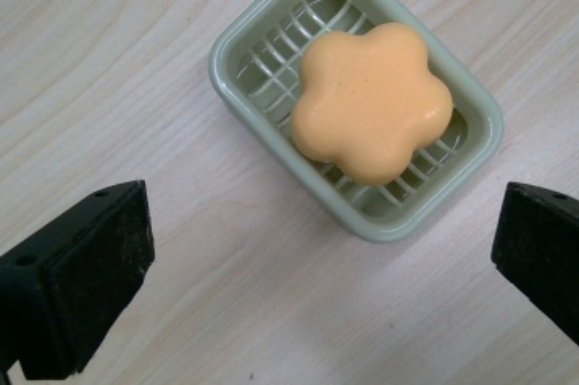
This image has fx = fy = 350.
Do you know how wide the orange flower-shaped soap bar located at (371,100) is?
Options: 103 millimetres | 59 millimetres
59 millimetres
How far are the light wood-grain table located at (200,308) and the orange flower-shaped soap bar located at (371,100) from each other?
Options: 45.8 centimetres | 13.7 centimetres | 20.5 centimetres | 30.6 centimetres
13.7 centimetres
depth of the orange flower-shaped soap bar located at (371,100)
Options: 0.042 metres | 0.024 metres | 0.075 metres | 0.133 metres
0.133 metres
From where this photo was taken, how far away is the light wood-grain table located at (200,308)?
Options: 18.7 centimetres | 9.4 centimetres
18.7 centimetres
